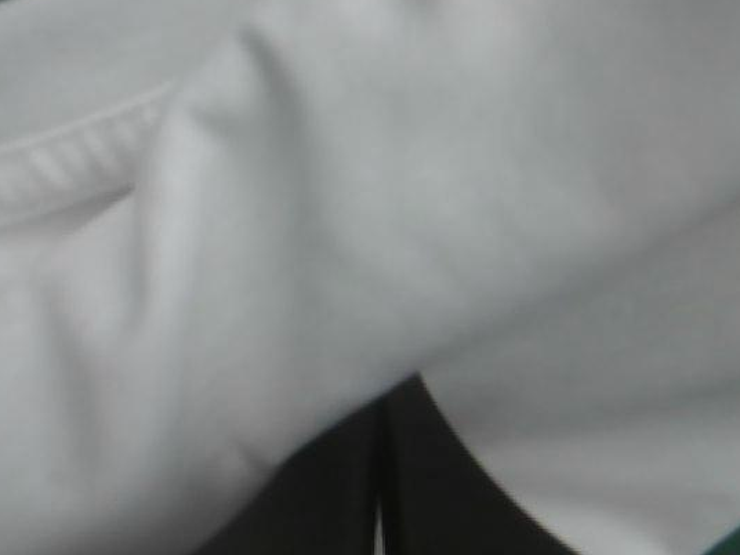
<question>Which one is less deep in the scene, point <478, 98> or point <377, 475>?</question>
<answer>point <377, 475></answer>
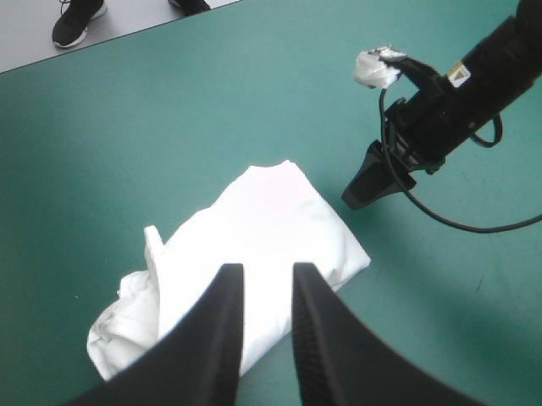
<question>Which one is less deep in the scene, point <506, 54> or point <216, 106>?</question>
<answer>point <506, 54></answer>
